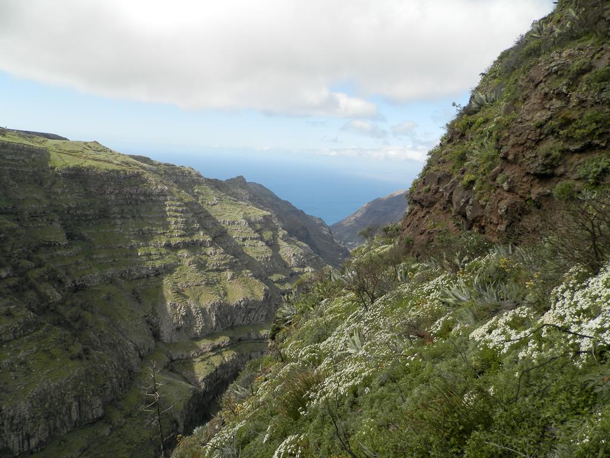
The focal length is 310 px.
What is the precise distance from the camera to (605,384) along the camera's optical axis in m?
4.61

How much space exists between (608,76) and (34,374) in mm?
92399

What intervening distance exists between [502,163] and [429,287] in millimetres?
7105

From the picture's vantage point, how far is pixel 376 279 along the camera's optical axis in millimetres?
17922

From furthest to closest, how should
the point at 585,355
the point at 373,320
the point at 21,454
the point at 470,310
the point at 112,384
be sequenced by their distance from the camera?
the point at 112,384 → the point at 21,454 → the point at 373,320 → the point at 470,310 → the point at 585,355

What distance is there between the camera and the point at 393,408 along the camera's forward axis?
739 cm

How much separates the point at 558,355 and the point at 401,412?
3.26 m

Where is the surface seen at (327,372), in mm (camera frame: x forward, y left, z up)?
(11406, -811, -5203)

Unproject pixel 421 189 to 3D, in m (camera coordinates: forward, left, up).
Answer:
(20.78, -7.71, 2.62)

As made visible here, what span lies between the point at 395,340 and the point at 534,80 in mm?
14377

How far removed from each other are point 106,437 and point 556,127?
293ft

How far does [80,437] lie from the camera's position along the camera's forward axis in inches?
2613

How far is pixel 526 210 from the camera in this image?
1302cm

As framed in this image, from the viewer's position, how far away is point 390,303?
48.0 feet

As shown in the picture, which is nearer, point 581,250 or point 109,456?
point 581,250

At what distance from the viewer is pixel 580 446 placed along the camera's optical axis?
407 centimetres

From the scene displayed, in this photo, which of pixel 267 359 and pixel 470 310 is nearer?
pixel 470 310

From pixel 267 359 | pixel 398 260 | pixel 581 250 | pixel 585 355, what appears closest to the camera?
pixel 585 355

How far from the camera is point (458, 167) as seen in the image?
1833cm

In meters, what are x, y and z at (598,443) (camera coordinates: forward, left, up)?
(3.96, -3.71, -2.71)

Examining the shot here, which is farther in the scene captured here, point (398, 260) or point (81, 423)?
point (81, 423)

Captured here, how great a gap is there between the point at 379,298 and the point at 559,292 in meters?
10.1

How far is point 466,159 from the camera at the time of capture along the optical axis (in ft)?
59.7
